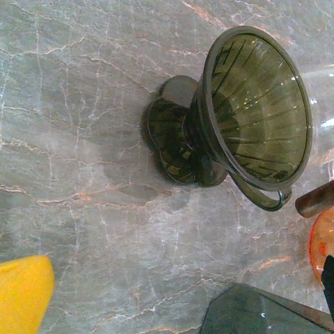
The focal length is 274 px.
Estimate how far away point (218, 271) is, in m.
0.24
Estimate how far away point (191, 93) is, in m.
0.23
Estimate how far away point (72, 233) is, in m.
0.17
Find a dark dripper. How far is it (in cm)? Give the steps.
Position in the image: (256, 104)
Endpoints: (210, 185), (259, 30)
Size in the image = sqrt((259 - 210)**2 + (185 - 30)**2) = 163 px
True size ~ 12.3 cm
Depth = focal length * true size / size in the image = 274 * 12.3 / 163 = 20.7 cm
